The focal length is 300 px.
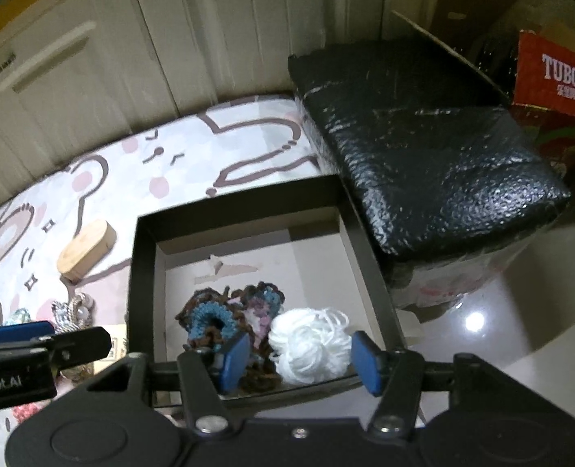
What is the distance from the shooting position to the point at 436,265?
0.230 meters

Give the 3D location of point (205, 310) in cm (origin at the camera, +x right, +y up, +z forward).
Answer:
(-5.9, -5.4, 20.8)

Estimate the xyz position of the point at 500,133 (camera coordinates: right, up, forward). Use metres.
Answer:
(0.233, 0.119, 0.265)

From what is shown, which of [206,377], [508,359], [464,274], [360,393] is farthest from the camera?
[508,359]

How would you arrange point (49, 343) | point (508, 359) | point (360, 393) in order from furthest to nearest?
point (508, 359) → point (360, 393) → point (49, 343)

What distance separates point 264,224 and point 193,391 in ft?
0.814

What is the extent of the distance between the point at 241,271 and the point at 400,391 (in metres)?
0.244

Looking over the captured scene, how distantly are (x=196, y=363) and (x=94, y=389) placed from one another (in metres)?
0.033

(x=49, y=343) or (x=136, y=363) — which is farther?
(x=49, y=343)

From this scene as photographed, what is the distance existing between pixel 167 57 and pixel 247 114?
162 mm

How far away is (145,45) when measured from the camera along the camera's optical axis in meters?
0.354

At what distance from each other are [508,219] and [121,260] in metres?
0.405

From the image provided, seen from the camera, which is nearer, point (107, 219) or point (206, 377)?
point (206, 377)

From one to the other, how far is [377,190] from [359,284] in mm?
85

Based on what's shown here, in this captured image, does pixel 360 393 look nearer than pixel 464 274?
Yes

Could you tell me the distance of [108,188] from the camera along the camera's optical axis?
0.400m

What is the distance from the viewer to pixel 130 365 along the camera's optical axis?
0.076 meters

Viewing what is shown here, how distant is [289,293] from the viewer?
0.917 feet

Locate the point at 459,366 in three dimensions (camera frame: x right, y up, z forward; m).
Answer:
(0.051, -0.039, 0.074)

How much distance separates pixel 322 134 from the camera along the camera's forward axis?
309 mm

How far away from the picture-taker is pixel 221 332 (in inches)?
8.10

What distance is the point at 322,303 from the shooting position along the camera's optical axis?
27.0 centimetres

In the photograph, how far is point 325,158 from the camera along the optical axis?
32.1 centimetres
